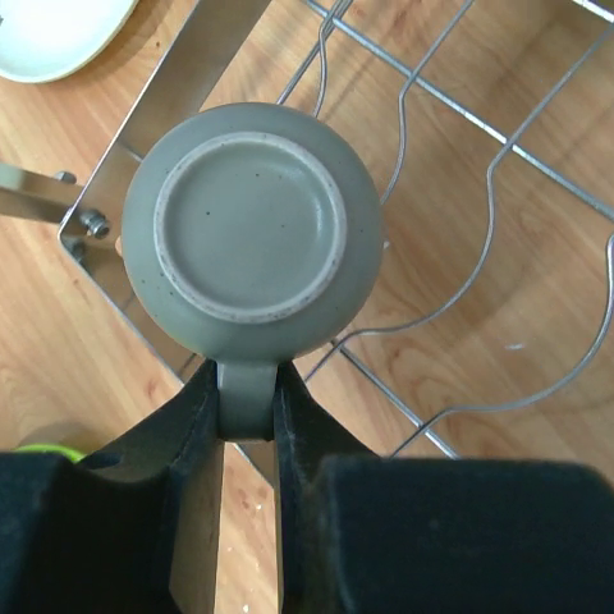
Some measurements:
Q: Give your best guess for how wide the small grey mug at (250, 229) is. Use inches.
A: 2.2
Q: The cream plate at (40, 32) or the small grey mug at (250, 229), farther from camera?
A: cream plate
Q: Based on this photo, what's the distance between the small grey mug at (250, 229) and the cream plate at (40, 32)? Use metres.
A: 0.267
